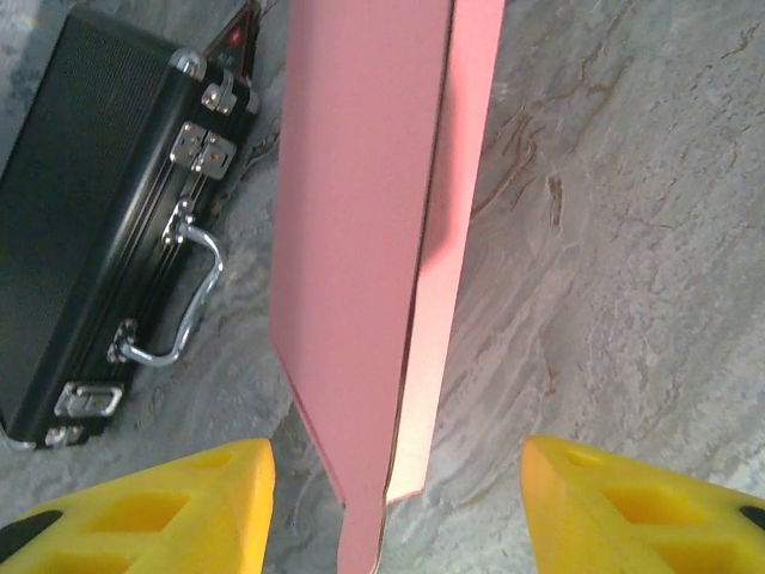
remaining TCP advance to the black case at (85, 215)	0.230 m.
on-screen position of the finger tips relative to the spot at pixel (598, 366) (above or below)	Below.
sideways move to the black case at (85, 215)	Left by 0.206 m.
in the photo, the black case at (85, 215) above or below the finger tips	Above.
